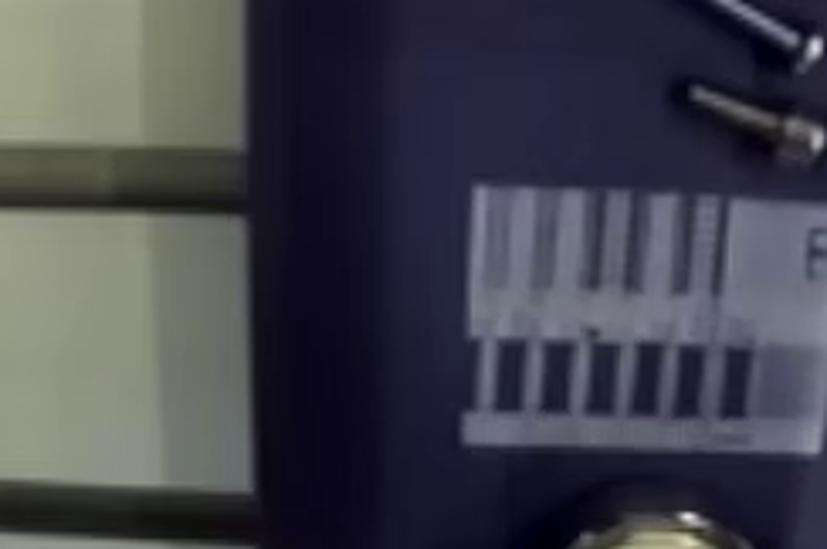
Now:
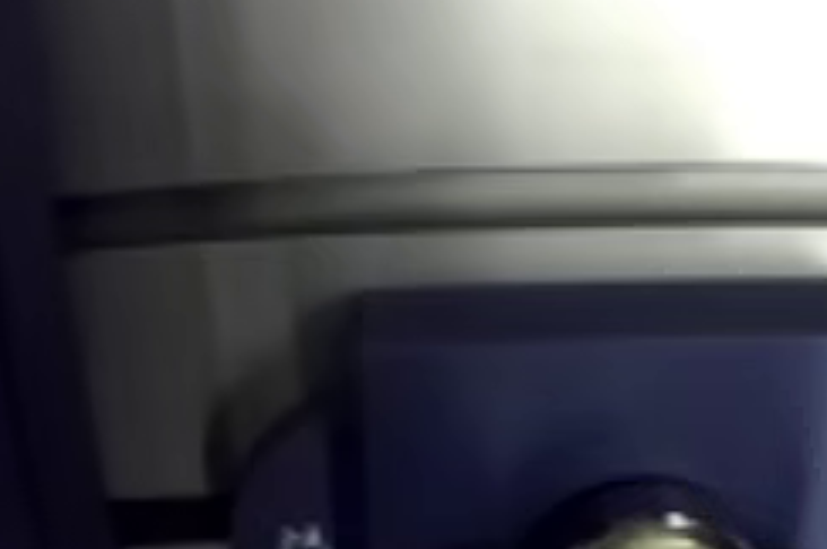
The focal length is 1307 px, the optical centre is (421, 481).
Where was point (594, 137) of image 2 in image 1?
out of view
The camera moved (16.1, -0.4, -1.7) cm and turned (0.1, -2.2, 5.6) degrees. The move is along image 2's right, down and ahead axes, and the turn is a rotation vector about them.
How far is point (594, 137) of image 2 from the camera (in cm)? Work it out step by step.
Same point in image 1: out of view, so can't triangulate
Depth ≈ 17.9 cm
